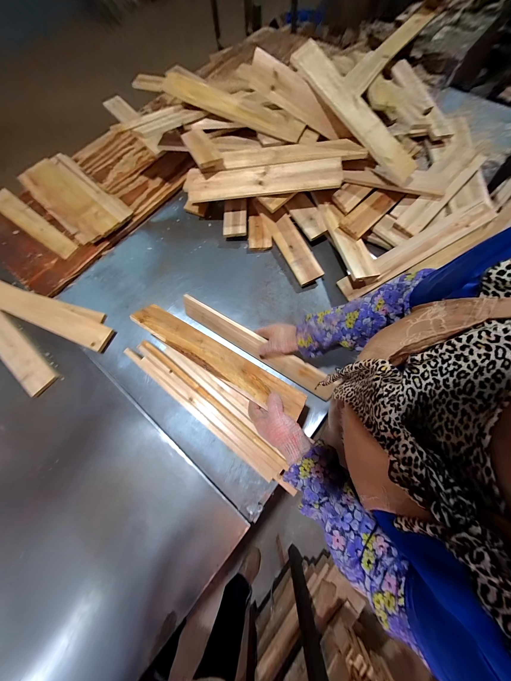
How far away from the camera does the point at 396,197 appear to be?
710 mm

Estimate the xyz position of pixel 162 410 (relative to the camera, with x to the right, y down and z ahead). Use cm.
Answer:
(-26.1, 19.5, 60.2)

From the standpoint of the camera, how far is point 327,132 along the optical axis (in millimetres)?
689

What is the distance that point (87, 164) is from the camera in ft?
2.951

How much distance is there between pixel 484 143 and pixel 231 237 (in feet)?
3.274

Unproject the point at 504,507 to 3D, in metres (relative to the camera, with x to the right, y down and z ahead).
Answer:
(0.165, 0.111, 0.142)

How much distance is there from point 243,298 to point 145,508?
0.626 m

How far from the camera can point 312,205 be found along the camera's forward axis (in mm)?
732

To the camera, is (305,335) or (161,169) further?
(161,169)

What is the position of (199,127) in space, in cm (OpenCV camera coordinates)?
(-19.6, -73.9, 74.6)

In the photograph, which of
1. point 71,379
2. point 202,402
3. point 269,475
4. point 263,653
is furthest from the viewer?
point 263,653

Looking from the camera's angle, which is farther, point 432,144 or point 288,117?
point 432,144

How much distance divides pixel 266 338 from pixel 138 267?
525 mm

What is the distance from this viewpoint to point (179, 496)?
21.23 inches

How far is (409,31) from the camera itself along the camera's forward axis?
2.519 ft

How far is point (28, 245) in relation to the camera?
2.477 feet

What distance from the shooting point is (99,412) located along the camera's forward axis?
2.049ft

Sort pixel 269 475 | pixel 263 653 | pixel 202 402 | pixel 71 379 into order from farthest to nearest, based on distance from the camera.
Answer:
pixel 263 653 → pixel 71 379 → pixel 202 402 → pixel 269 475

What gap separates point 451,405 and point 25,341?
980mm

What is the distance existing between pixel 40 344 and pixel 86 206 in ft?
1.590

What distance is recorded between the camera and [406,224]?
26.70 inches

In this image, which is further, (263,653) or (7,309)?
(263,653)

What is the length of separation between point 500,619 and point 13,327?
41.26 inches
